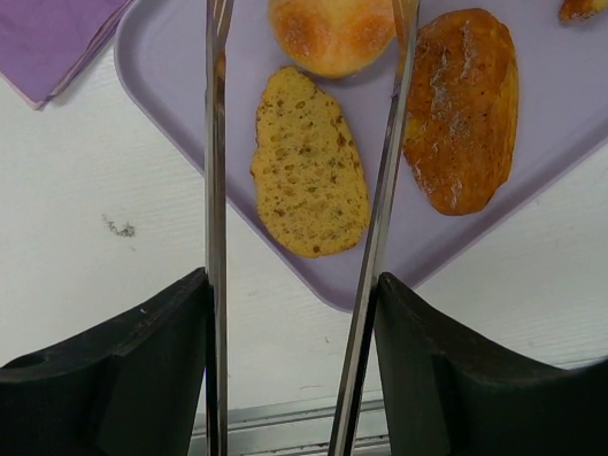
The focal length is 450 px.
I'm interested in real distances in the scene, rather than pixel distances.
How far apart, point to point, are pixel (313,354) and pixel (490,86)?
19 centimeters
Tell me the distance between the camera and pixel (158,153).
27 centimeters
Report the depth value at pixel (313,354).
29 centimeters
